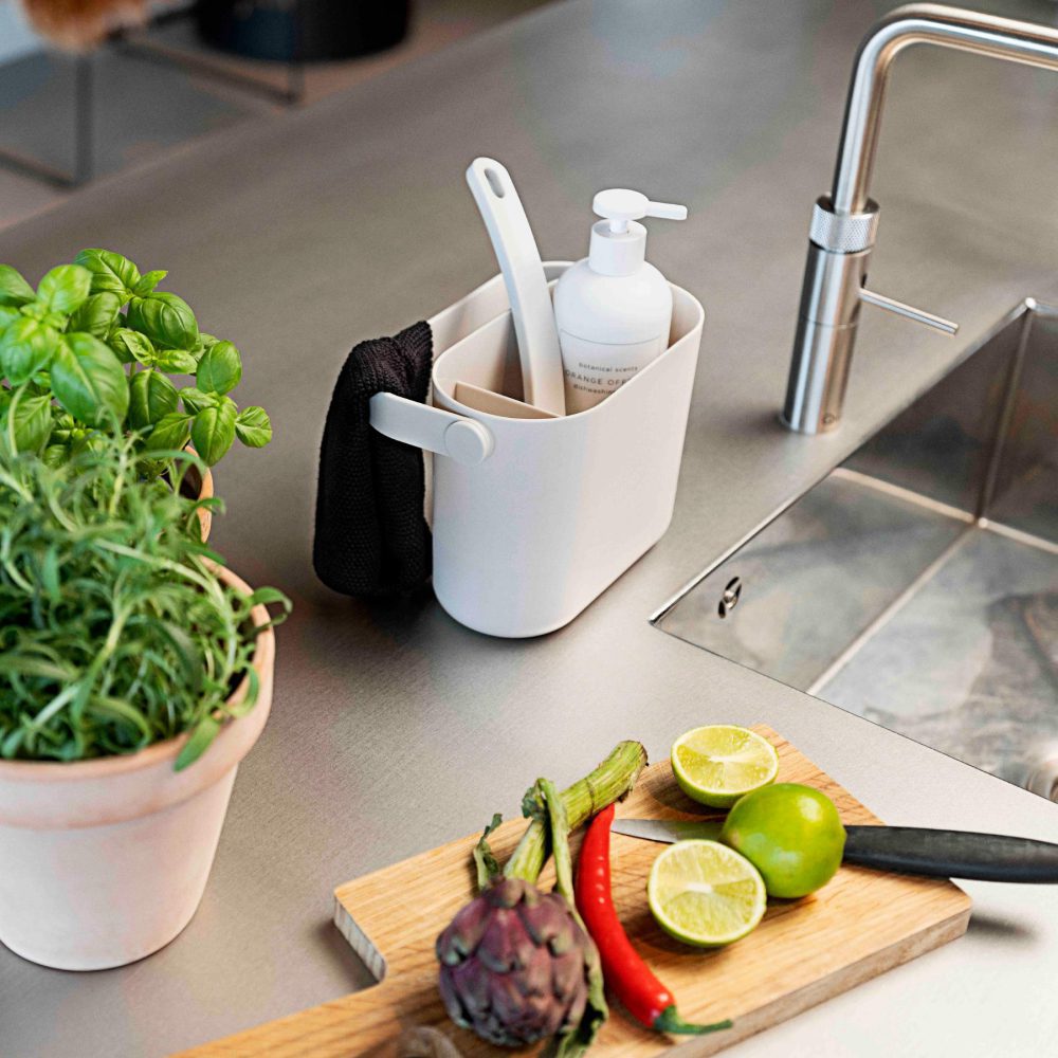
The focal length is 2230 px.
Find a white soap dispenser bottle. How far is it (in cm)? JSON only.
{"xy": [614, 302], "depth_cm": 116.8}
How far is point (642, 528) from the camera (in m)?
1.247
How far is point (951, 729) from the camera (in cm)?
146.1
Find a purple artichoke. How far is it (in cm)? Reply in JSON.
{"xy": [515, 965], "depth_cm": 90.5}
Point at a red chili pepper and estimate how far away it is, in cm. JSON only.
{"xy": [618, 941], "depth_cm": 98.7}
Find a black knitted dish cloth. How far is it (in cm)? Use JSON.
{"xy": [374, 475], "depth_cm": 117.7}
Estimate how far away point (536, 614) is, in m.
1.190
